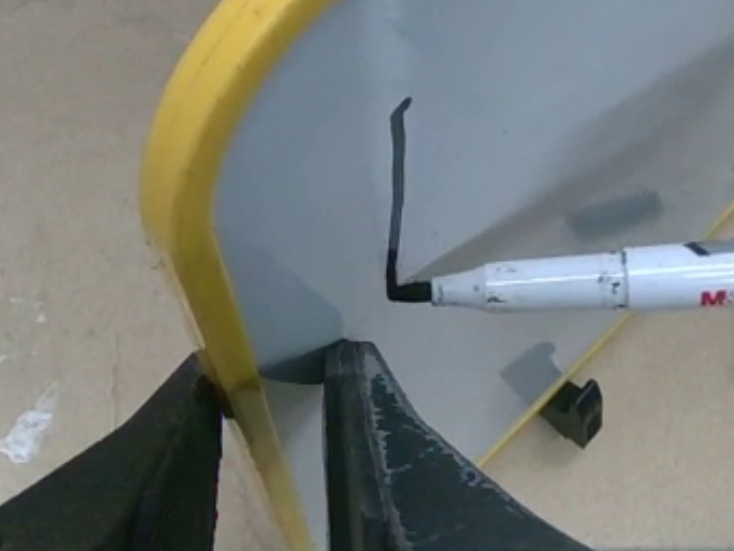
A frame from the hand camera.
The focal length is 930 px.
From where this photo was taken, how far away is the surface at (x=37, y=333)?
326 mm or so.
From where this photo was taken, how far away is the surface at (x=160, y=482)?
91 mm or so.
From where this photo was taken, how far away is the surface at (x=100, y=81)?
350 mm or so.
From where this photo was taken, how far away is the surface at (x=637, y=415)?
381 mm or so.
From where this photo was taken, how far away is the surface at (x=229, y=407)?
127 mm or so.
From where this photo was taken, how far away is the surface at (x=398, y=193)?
122 mm or so.
